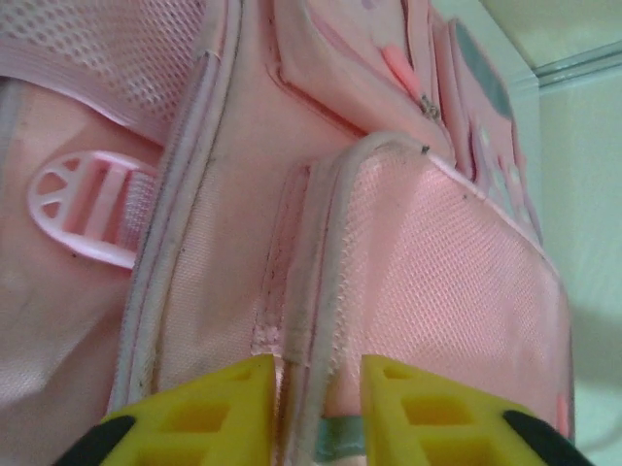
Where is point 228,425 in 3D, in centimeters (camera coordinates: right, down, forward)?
(-1.3, 3.1, 6.1)

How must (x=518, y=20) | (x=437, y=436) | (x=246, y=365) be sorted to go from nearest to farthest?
(x=437, y=436)
(x=246, y=365)
(x=518, y=20)

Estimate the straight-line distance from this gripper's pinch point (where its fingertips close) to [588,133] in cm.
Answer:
72.4

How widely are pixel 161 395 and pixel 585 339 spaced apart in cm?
71.8

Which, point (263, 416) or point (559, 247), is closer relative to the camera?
point (263, 416)

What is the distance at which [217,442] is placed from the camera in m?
0.057

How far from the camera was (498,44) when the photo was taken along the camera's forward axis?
504 millimetres

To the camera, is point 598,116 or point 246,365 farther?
point 598,116

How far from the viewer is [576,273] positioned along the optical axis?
0.615 m

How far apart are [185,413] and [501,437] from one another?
0.177ft

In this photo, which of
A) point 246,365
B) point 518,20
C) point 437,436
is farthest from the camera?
point 518,20

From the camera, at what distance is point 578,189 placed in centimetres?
62.3

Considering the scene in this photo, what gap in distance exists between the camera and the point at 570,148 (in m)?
0.637

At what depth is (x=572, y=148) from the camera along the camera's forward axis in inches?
24.95

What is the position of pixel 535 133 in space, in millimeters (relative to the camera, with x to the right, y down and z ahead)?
(362, -160, 611)

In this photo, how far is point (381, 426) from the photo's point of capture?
65mm

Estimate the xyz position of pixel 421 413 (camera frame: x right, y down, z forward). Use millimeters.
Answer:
(21, 34, 71)

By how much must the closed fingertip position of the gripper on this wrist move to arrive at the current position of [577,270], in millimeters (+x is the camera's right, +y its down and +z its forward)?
(431, 27, 521)

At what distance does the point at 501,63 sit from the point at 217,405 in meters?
0.578

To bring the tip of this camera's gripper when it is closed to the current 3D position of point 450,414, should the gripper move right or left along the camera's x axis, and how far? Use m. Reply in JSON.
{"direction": "right", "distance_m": 0.024}

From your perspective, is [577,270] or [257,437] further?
[577,270]

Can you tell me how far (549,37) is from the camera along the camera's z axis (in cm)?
57.0

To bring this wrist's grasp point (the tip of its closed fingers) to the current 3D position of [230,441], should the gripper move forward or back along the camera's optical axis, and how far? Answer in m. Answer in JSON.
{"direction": "back", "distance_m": 0.036}

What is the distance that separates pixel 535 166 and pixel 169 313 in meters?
0.646

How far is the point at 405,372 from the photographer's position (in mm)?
80

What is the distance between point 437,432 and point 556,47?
0.720 meters

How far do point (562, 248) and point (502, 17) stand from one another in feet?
1.226
